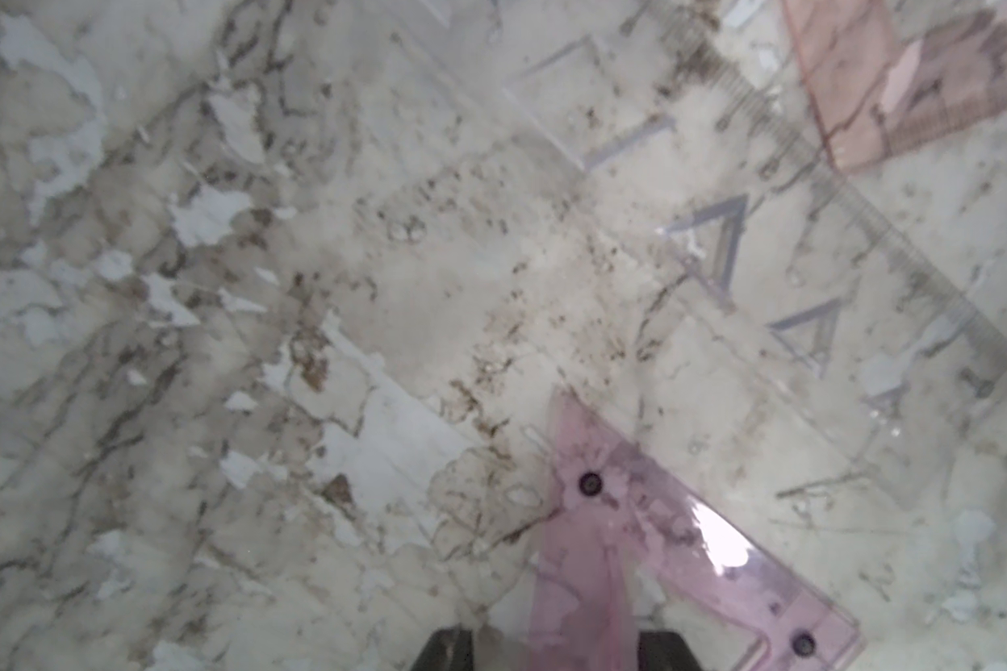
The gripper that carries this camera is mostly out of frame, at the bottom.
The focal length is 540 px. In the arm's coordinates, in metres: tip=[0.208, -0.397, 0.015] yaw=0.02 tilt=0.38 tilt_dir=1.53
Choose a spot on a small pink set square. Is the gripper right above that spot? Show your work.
Small pink set square: pixel (657, 549)
Spot straight below the gripper: (550, 644)
Offset right in the image ≈ 0.018 m
Offset up in the image ≈ 0.017 m
Image right, in the arm's axes = (cos(yaw), sin(yaw)) = (cos(0.02), sin(0.02)) = (1.000, 0.020)
Image up, in the arm's axes = (-sin(yaw), cos(yaw)) = (-0.020, 1.000)
Move = offset right · image right + offset up · image up = 0.018 · (1.000, 0.020) + 0.017 · (-0.020, 1.000) = (0.018, 0.017) m
Goal = tip + move = (0.208, -0.397) + (0.018, 0.017) = (0.226, -0.380) m
Length of the move = √(0.018² + 0.017²) = 0.025 m
Lined up (within 0.02 m)? 0.025 ≥ 0.02, so no
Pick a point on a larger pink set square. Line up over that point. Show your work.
Larger pink set square: pixel (942, 22)
Spot straight below the gripper: (550, 644)
Offset right in the image ≈ 0.062 m
Offset up in the image ≈ 0.098 m
Image right, in the arm's axes = (cos(yaw), sin(yaw)) = (cos(0.02), sin(0.02)) = (1.000, 0.020)
Image up, in the arm's axes = (-sin(yaw), cos(yaw)) = (-0.020, 1.000)
Move = offset right · image right + offset up · image up = 0.062 · (1.000, 0.020) + 0.098 · (-0.020, 1.000) = (0.060, 0.099) m
Goal = tip + move = (0.208, -0.397) + (0.060, 0.099) = (0.268, -0.298) m
Length of the move = √(0.060² + 0.099²) = 0.116 m
Already lined up (within 0.02 m)? 0.116 ≥ 0.02, so no
